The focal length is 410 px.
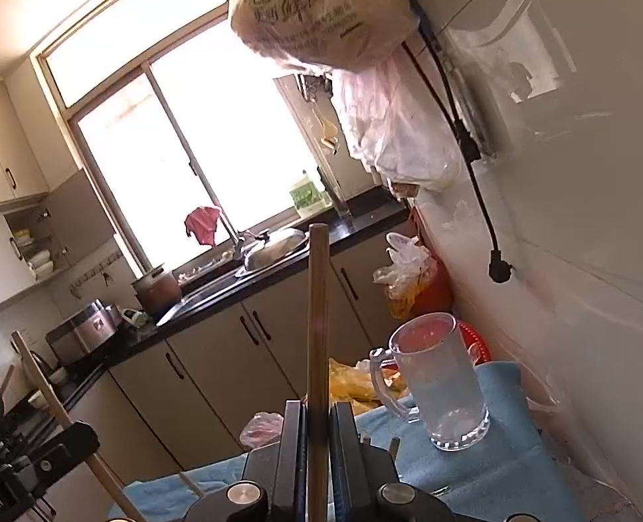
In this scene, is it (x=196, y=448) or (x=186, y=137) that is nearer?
(x=196, y=448)

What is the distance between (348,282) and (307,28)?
1.120m

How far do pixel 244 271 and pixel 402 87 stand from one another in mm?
1264

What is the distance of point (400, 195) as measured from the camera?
103.3 centimetres

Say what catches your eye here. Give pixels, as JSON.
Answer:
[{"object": "clear mug", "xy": [442, 390]}]

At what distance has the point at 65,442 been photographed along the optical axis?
154mm

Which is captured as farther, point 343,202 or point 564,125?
point 343,202

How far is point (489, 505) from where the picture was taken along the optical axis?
1.084ft

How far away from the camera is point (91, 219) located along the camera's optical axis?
1.978 m

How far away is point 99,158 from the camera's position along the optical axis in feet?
6.621

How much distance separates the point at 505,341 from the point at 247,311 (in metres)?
0.974

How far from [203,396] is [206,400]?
0.075 feet

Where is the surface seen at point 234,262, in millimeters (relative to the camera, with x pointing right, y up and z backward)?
(-430, -5, -2002)

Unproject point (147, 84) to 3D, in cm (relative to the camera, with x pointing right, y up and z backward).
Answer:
(-92.0, 98.2, -192.1)

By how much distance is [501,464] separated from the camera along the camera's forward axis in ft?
1.218

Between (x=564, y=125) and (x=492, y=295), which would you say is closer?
(x=564, y=125)

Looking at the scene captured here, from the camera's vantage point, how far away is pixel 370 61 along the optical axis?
0.489 meters

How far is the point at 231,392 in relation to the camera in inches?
63.25
